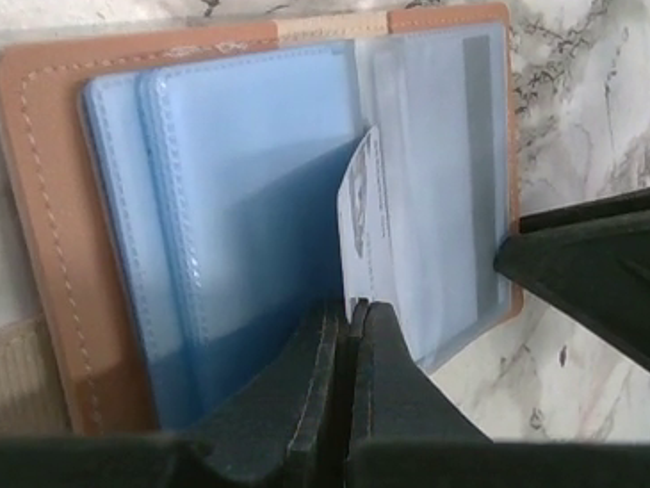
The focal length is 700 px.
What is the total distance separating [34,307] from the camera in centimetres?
11.6

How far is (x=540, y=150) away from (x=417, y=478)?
0.243 meters

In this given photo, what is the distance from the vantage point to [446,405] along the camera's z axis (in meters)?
0.090

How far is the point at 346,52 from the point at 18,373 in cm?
9.3

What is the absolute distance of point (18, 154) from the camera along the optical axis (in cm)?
10.7

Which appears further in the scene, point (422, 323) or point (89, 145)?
point (422, 323)

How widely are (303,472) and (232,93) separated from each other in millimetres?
79

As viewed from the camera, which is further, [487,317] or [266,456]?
[487,317]

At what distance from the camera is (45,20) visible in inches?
4.43

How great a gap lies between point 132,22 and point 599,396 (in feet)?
0.987

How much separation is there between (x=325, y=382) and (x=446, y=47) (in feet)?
0.388

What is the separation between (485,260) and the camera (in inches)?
8.44

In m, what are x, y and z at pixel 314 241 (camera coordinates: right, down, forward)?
(-0.002, -0.001, 0.152)

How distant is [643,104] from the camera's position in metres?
0.353

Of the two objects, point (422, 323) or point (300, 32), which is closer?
point (300, 32)

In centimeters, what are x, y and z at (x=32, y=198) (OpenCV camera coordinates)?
(-4.4, -0.7, 11.0)

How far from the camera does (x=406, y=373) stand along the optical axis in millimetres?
101

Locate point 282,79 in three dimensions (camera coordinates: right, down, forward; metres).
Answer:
(-0.008, -0.033, 0.140)

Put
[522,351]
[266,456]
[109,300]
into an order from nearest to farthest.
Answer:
[266,456], [109,300], [522,351]

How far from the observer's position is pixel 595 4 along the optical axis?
0.945ft

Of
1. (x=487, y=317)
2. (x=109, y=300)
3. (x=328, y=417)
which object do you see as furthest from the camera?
(x=487, y=317)

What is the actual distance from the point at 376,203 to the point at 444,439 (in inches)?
3.55

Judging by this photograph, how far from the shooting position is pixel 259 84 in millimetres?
136
